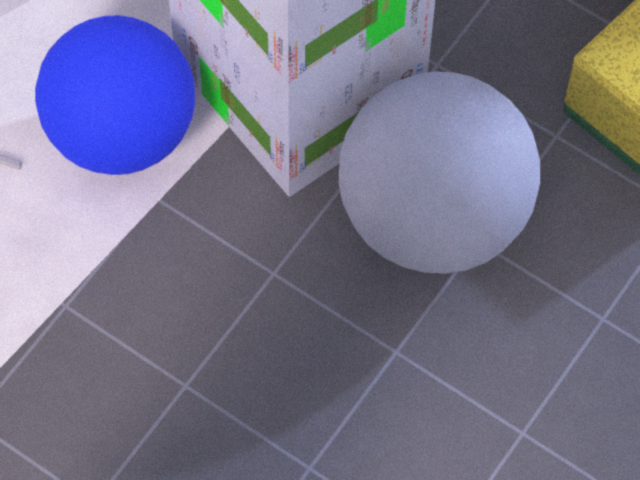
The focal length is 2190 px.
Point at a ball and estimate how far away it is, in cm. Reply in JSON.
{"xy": [115, 95], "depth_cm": 75.1}
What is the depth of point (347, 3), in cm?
70.2
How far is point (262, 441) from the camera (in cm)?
75.3
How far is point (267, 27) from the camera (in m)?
0.704
